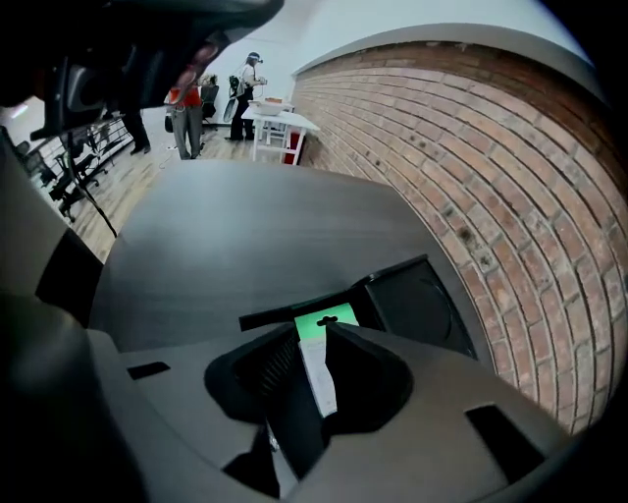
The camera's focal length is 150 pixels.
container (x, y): (417, 305)
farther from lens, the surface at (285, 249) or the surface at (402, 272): the surface at (285, 249)
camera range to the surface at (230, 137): 239.5 centimetres
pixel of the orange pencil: not in the image
